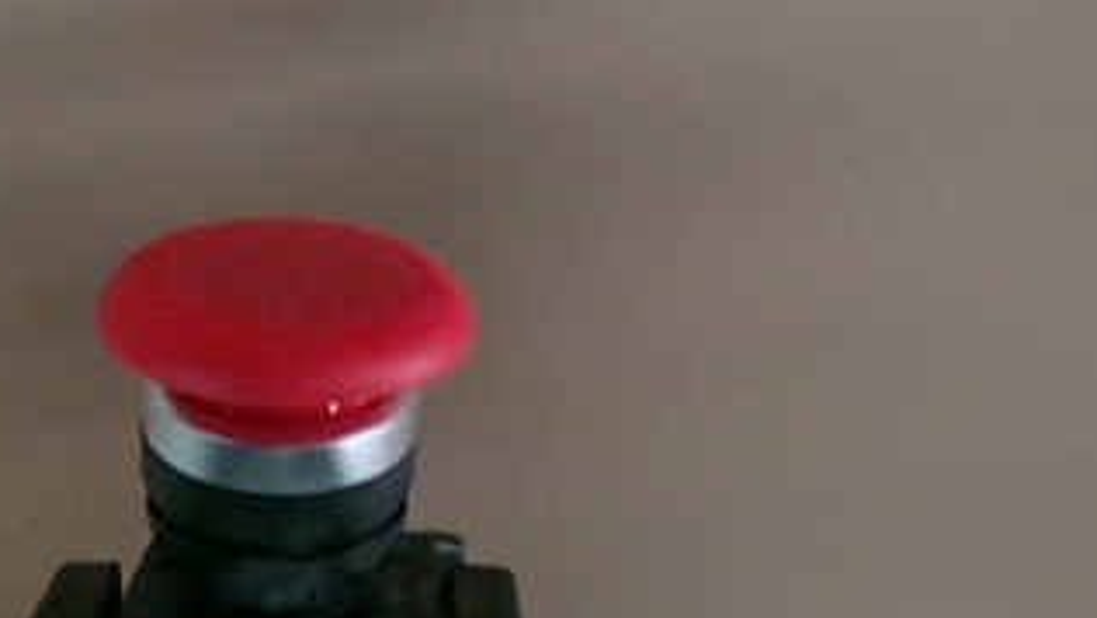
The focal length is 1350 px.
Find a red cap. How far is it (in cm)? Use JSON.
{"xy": [282, 331], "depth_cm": 13.1}
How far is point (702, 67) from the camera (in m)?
0.409
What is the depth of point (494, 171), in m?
0.417
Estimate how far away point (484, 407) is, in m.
0.436
